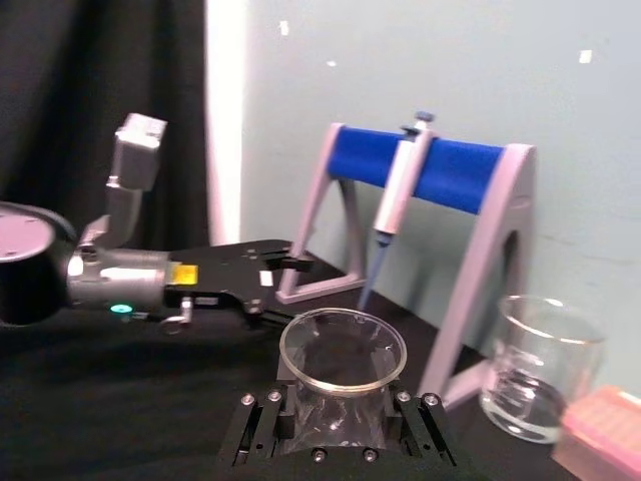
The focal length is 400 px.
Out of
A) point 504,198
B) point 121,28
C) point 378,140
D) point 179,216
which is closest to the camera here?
point 504,198

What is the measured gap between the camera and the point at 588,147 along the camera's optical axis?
0.389 m

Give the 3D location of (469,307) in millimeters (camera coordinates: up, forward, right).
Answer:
(-63, 371, 143)

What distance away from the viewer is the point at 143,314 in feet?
1.217

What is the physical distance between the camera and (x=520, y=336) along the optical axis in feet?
1.178

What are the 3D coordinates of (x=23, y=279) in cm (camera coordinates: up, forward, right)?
(-2.9, 30.0, -22.6)

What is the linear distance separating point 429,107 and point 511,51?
0.124 metres

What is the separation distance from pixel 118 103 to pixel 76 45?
130 millimetres

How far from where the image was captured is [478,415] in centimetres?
40.5

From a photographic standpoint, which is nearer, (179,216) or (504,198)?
(504,198)

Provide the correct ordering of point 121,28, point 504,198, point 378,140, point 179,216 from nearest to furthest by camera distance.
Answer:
point 504,198 → point 378,140 → point 121,28 → point 179,216

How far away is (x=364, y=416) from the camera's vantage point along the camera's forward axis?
0.138m

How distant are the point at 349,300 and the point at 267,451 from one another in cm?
52.2

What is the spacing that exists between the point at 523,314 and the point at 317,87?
540 mm

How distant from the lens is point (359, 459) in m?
0.099

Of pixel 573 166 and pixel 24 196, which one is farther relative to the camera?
pixel 24 196

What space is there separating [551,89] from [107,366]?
561 mm

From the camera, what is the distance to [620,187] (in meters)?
0.371

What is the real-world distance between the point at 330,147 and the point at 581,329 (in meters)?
0.372

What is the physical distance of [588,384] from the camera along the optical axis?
37.0 cm

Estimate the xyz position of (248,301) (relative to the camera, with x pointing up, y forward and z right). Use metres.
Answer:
(-0.055, 0.357, -0.063)

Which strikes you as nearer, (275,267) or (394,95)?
(275,267)

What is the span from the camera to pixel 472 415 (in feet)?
1.326
